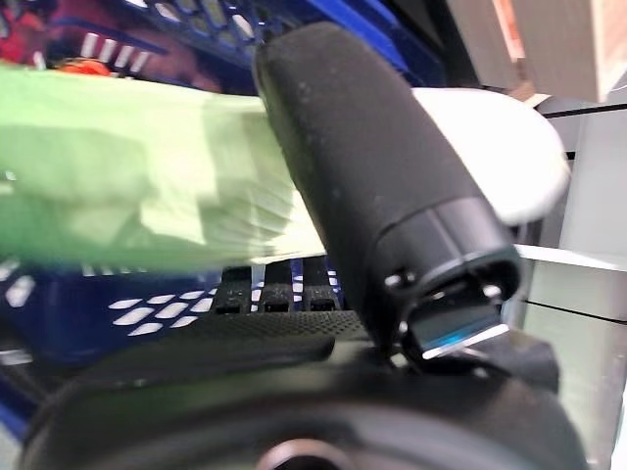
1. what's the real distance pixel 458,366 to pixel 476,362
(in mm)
3 mm.
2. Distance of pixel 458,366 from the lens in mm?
55 mm.
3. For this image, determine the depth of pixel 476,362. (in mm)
55 mm.
